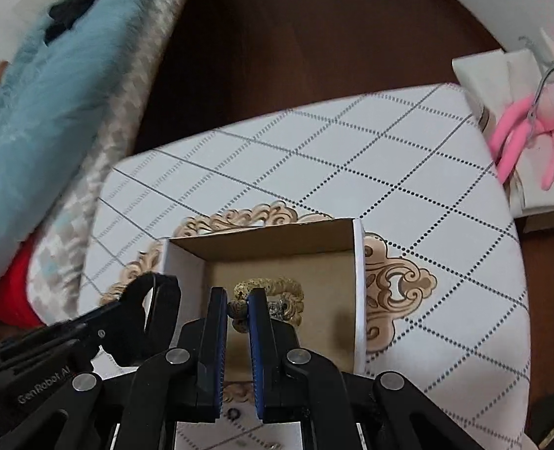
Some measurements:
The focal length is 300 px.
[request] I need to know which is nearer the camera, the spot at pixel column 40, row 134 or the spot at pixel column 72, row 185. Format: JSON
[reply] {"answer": "spot at pixel column 40, row 134"}
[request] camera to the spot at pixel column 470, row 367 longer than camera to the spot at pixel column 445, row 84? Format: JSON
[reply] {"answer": false}
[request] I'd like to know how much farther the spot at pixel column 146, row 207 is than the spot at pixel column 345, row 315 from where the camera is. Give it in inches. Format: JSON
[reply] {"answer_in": 5.5}
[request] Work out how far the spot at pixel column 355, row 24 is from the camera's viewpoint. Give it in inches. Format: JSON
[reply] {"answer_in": 40.8}
